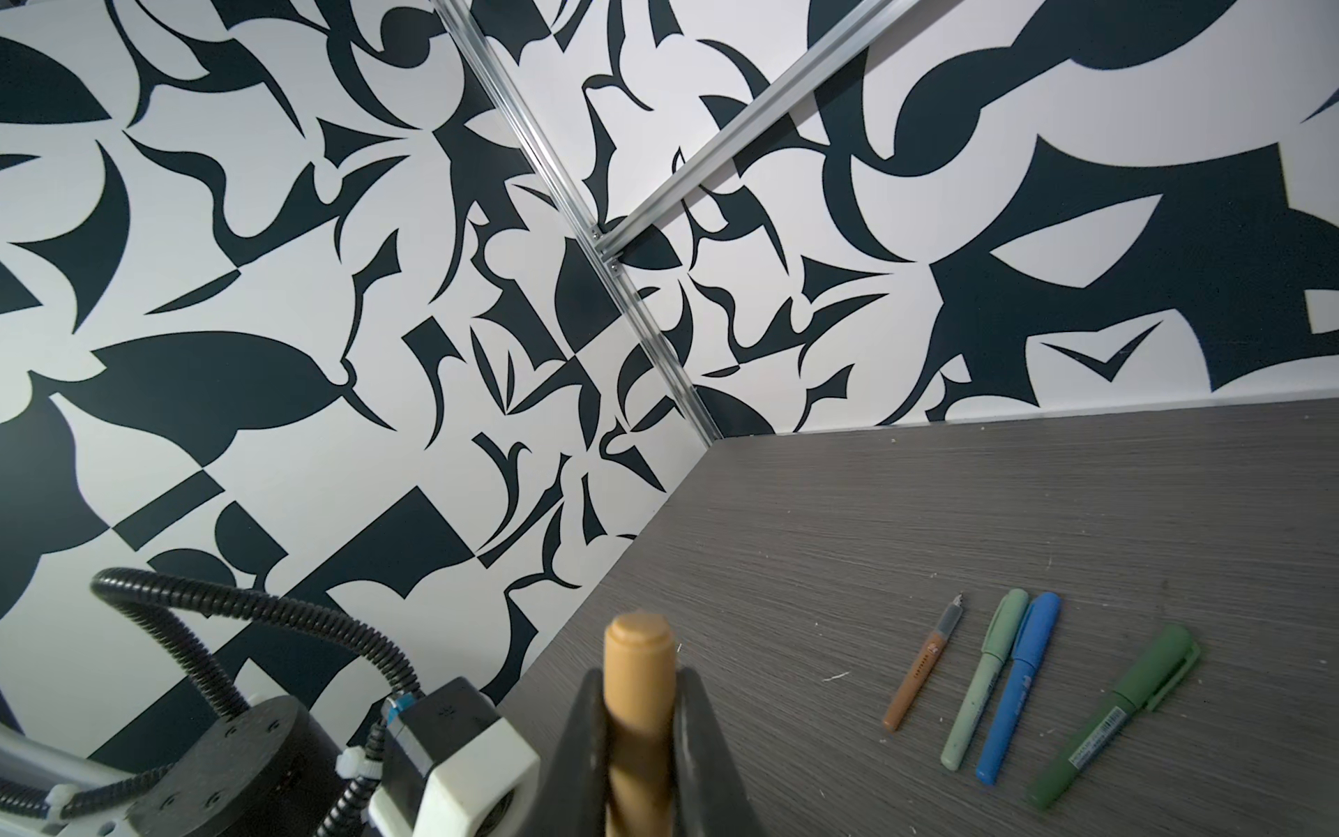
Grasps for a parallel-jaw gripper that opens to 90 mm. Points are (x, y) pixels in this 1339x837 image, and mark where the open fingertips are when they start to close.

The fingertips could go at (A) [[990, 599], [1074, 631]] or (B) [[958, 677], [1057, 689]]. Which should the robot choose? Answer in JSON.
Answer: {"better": "B", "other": "off_balance"}

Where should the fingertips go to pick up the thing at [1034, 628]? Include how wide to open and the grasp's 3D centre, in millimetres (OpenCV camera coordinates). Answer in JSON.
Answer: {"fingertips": [[962, 665], [1051, 697]], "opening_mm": 53, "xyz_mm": [253, 167, 325]}

